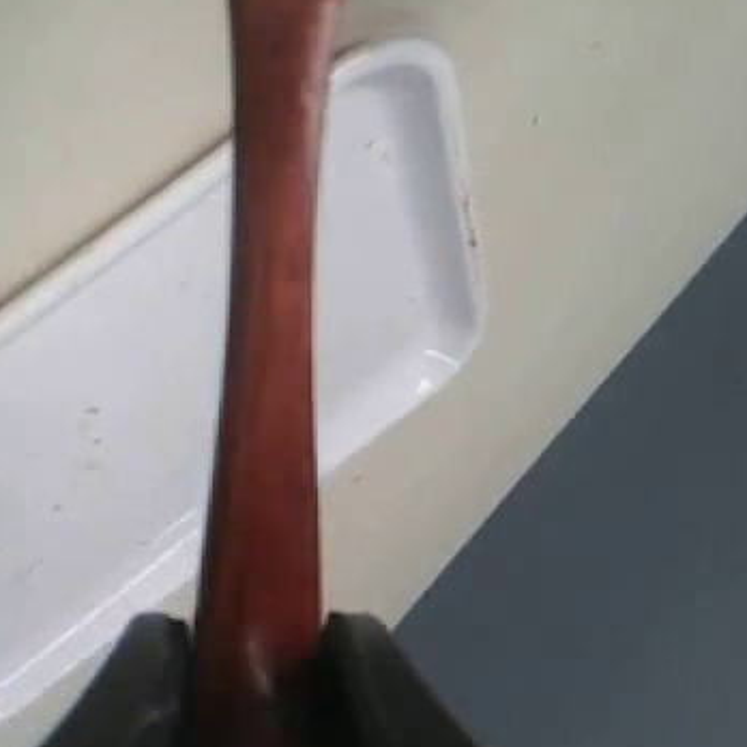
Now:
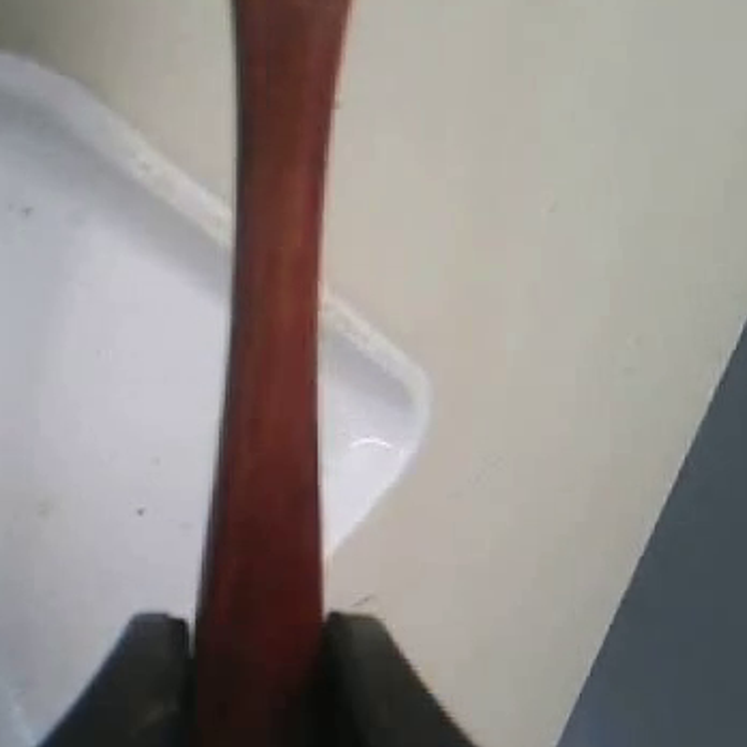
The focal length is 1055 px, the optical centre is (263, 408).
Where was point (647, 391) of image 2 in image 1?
[569, 371]
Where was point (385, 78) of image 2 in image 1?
[559, 111]
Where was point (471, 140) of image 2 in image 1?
[576, 164]
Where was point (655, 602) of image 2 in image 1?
[507, 534]
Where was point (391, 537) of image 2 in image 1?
[395, 434]
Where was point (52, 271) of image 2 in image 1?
[355, 184]
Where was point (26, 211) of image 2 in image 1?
[365, 141]
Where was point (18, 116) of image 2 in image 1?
[408, 84]
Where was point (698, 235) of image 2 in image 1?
[646, 267]
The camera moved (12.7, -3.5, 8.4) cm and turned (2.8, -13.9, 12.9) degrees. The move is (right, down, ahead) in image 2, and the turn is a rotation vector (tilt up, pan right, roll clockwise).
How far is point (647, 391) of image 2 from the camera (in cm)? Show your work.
Same point in image 1: (569, 371)
Lens distortion: small
Corrected for the turn = (569, 371) rotated by (-2.8, 13.9, -12.9) degrees = (858, 316)
Disparity in x = 858 − 647 = 211 px
Pixels from centre = 858 − 263 = 595 px
Depth = (focal length × move right − pixels from centre × move ahead) ÷ disparity = (1055 × 12.7 − 595 × 8.4) ÷ 211 = (13398.5 − 4998) ÷ 211 = 8400.5 ÷ 211 = 39.8 cm
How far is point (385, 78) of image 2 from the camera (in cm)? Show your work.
Same point in image 1: (559, 111)
Lens distortion: small
Corrected for the turn = (559, 111) rotated by (-2.8, 13.9, -12.9) degrees = (774, 47)
Disparity in x = 774 − 385 = 389 px
Pixels from centre = 774 − 263 = 511 px
Depth = (focal length × move right − pixels from centre × move ahead) ÷ disparity = (1055 × 12.7 − 511 × 8.4) ÷ 389 = (13398.5 − 4292.4) ÷ 389 = 9106.1 ÷ 389 = 23.4 cm
